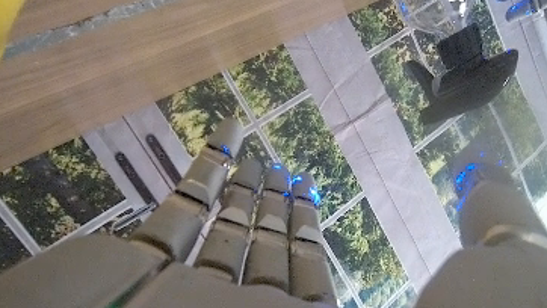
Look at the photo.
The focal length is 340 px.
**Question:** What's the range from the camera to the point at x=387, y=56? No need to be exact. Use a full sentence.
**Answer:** The point at x=387, y=56 is at a depth of 68 cm.

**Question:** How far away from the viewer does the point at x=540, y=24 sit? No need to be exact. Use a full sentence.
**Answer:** In camera coordinates, the point at x=540, y=24 has a depth of 78 cm.

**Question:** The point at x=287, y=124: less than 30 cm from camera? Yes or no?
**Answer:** no

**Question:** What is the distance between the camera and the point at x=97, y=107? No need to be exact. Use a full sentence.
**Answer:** In this image, the depth of the point at x=97, y=107 is roughly 43 cm.

